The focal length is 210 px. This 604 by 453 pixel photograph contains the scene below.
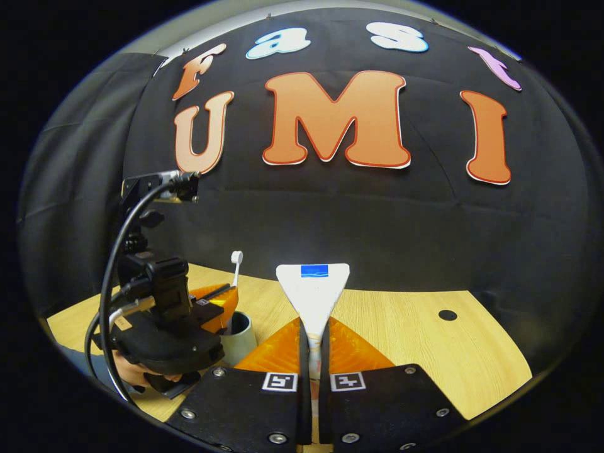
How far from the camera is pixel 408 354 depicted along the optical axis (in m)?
0.25

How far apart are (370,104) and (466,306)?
603 mm

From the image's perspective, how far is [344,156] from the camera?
16.19 inches

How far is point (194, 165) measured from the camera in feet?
1.81

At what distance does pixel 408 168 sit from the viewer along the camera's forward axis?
0.38m

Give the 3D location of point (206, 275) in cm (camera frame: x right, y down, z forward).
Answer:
(-30.9, 17.7, 57.8)

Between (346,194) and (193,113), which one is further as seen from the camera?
(193,113)

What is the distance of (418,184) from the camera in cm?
37.9

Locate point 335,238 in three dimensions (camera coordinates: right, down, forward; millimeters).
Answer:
(81, 32, 478)

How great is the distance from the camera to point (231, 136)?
1.578 ft

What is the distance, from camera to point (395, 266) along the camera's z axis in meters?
0.45

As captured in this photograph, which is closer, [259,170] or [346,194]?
[346,194]

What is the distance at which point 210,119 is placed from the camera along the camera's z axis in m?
0.49

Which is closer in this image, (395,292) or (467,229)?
(467,229)

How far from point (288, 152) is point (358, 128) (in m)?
0.17

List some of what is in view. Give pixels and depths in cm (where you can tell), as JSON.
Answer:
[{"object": "toothpaste tube", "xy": [313, 292], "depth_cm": 13.4}, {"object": "cup", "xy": [238, 331]}]

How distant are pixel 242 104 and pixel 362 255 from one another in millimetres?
564

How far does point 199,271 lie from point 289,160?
49.9 cm
